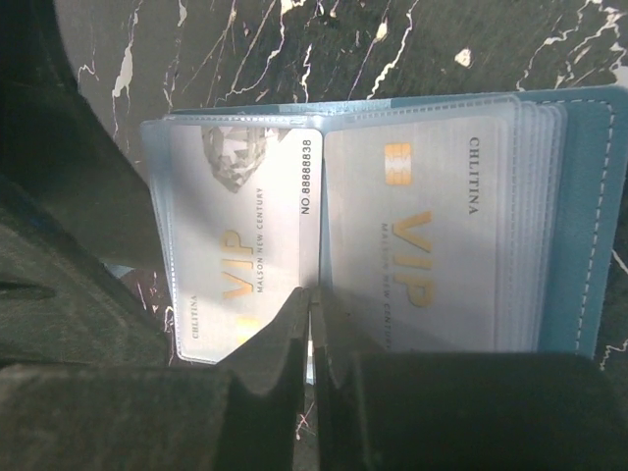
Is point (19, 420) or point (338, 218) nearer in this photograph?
point (19, 420)

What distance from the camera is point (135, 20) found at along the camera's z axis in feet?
0.646

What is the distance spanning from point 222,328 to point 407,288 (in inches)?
3.07

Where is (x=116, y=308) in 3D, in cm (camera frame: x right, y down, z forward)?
(-4.9, 1.8, 10.6)

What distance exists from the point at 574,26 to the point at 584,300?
0.063 m

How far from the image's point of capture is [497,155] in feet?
0.327

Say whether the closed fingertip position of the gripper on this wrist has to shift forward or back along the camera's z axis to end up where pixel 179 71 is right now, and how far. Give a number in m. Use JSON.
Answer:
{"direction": "forward", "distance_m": 0.035}

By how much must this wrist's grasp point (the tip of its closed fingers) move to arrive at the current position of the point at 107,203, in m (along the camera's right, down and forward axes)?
(-0.072, -0.031, 0.013)

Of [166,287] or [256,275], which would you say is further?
[166,287]

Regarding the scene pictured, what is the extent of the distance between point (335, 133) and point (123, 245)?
0.320 feet

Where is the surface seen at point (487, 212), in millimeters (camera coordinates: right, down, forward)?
(42, -6, 103)

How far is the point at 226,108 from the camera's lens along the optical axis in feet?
0.531

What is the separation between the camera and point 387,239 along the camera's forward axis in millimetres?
121

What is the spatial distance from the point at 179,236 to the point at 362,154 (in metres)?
0.078

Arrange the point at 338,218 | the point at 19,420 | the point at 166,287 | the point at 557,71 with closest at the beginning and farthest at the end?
1. the point at 19,420
2. the point at 557,71
3. the point at 338,218
4. the point at 166,287

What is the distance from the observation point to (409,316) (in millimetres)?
120

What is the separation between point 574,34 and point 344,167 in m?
0.065

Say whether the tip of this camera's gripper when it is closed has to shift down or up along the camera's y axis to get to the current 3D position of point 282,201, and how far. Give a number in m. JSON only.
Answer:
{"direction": "up", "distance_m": 0.031}

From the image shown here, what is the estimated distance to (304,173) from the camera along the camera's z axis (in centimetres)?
14.0

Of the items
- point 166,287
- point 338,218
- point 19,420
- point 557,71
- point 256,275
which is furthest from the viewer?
point 166,287

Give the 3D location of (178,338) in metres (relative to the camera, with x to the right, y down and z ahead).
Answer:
(-0.054, 0.041, 0.169)

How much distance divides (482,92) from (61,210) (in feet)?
0.490

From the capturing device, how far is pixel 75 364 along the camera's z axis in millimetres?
109

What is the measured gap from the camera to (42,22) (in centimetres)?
14.1

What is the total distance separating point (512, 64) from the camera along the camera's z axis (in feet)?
0.347

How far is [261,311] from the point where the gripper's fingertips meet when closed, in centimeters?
1.7

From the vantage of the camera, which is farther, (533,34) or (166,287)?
(166,287)
